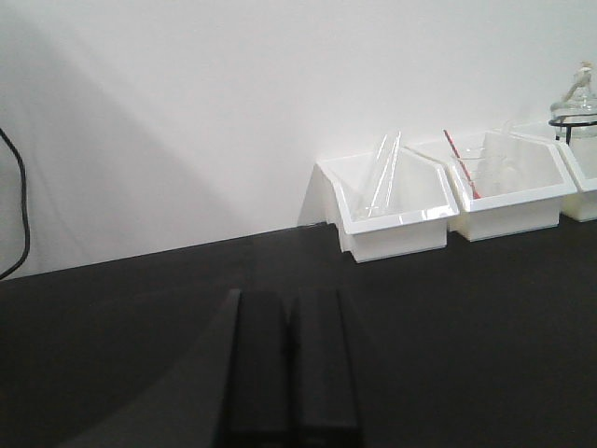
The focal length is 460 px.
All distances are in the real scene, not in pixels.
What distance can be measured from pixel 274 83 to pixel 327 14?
137 mm

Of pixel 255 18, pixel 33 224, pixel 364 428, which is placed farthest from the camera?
pixel 33 224

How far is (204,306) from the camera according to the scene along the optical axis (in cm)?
59.2

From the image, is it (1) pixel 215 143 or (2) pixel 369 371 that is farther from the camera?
(1) pixel 215 143

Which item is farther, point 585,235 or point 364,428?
point 585,235

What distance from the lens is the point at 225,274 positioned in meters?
0.68

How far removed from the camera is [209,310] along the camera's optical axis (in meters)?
0.58

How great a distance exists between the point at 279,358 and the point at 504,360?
0.38m

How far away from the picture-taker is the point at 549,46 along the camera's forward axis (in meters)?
0.78

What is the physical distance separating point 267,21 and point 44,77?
363mm

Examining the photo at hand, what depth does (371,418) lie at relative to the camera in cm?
7.1

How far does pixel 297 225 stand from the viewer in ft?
2.71

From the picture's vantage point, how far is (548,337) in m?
0.42

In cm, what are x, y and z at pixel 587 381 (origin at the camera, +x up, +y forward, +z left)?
(-14.1, 36.5, -23.7)

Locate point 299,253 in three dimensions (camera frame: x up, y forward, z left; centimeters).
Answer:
(-7.7, 70.6, -1.8)

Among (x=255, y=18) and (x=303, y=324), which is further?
(x=255, y=18)

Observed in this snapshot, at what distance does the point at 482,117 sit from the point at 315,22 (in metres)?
0.33

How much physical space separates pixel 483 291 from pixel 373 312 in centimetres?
12.4

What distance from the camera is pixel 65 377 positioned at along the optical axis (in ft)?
1.63

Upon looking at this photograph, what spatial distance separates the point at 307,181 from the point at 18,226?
0.50 meters

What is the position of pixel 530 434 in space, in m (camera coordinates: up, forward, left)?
(-0.165, 0.329, -0.172)

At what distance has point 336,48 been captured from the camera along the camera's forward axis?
75.4 cm

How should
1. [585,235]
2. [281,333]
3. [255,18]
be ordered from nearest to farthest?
1. [281,333]
2. [585,235]
3. [255,18]
